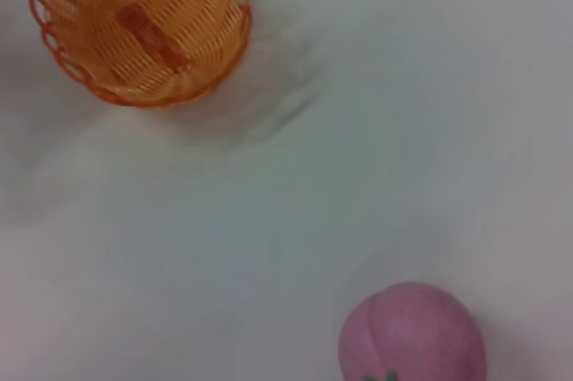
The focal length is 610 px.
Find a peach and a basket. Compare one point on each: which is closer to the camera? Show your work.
Peach: at (411, 338), depth ≈ 25.9 cm
Basket: at (140, 12), depth ≈ 44.8 cm
Depths: 25.9 < 44.8
Closer to the camera: peach
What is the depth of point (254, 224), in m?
0.353
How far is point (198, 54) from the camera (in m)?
0.418
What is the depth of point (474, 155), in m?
0.350
